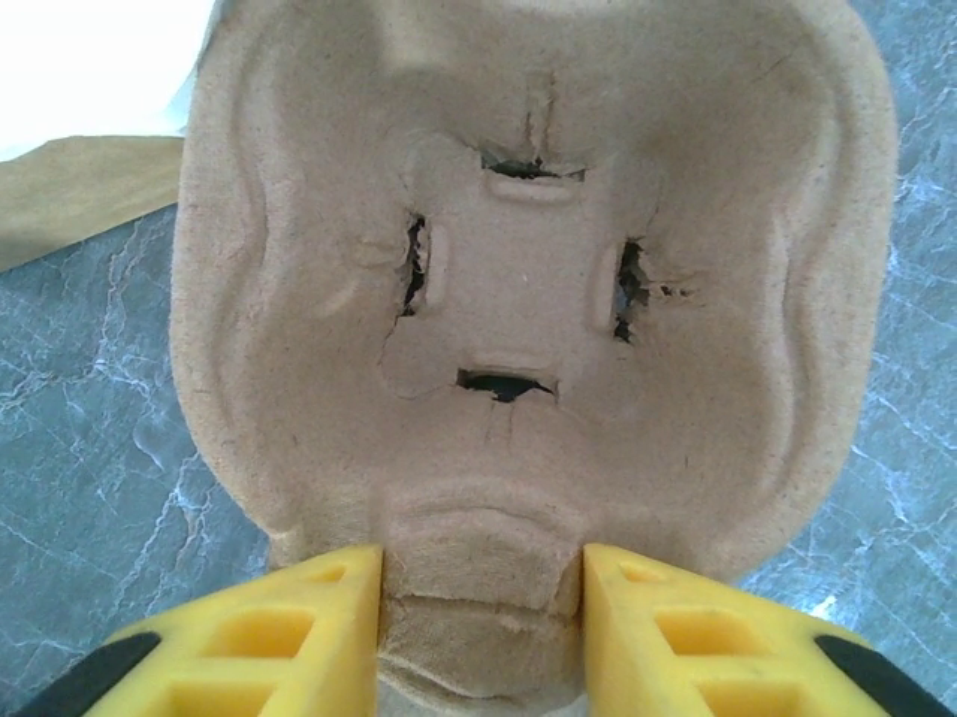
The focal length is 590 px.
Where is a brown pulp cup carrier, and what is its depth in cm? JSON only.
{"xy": [530, 268], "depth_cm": 10.9}
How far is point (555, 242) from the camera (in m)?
0.109
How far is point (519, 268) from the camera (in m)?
0.109
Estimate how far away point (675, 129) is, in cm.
9.3
